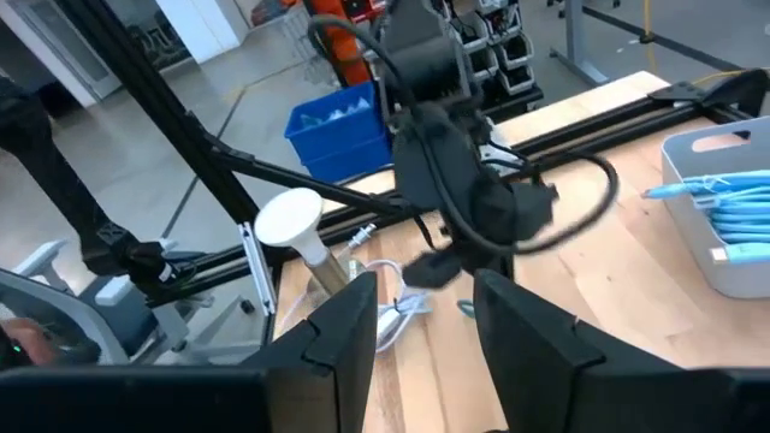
[request] Is the separation between the gray bin at x=739, y=280 and the tool tip below 20 inches? Answer yes or no.
[reply] Yes.
